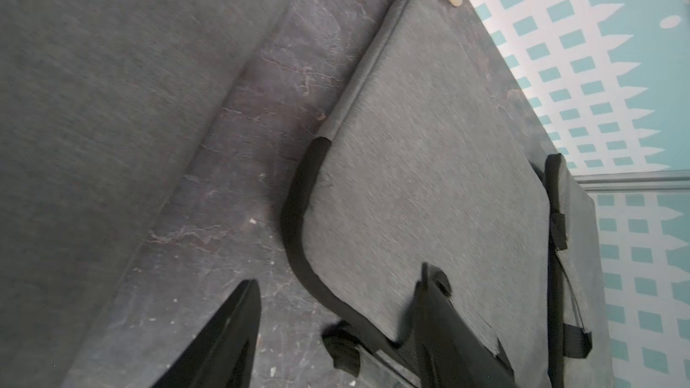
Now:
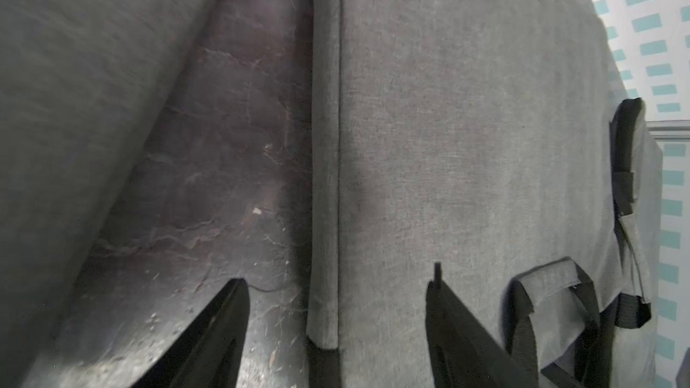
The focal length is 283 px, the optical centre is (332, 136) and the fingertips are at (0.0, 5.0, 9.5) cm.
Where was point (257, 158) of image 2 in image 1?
[254, 183]
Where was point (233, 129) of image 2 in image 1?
[240, 162]
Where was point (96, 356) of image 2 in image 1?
[138, 316]
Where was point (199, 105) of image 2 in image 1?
[219, 144]
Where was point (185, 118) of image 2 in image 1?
[209, 152]
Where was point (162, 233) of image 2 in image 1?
[188, 230]
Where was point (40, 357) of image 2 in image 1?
[102, 311]
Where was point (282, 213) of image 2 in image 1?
[270, 224]
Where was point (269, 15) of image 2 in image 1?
[267, 87]
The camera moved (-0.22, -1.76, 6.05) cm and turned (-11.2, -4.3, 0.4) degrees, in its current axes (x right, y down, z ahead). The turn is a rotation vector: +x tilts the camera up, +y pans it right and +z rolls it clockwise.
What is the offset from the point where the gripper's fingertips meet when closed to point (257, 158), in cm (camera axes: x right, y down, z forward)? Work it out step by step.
Match in image 1: (254, 183)
Lens distortion: small, but non-square pixels can throw off triangulation
Depth by eye ≈ 12.9 cm
Right of the camera = (x - centre x) · depth / focal length = (257 - 332) · 12.9 / 283 = -3.4 cm
Down from the camera = (y - centre y) · depth / focal length = (158 - 136) · 12.9 / 283 = 1.0 cm
Offset = (right, down, depth) - fingertips = (-3.4, 1.0, 12.9) - (0.0, 5.0, 9.5) = (-3.4, -4.0, 3.4) cm
Between the fingers? no
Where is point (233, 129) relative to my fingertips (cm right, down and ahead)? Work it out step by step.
Match in image 1: (240, 162)
Lens distortion: small
Without the rotation = (240, 162) rotated by (11.2, 4.3, -0.4) degrees = (263, 107)
Parallax in x = 263 - 233 = 30 px
Pixels from centre = 263 - 332 = -69 px
Depth = (focal length · move right - pixels from centre · move ahead) / parallax = (283 · (-0.22) - (-69) · 6.05) / 30 = (-62.26 - (-417.45)) / 30 = 355.19 / 30 = 11.8 cm
Right of the camera = (x - centre x) · depth / focal length = (233 - 332) · 11.8 / 283 = -4.1 cm
Down from the camera = (y - centre y) · depth / focal length = (129 - 136) · 11.8 / 283 = -0.3 cm
Offset = (right, down, depth) - fingertips = (-4.1, -0.3, 11.8) - (0.0, 5.0, 9.5) = (-4.1, -5.3, 2.3) cm
Between the fingers? no
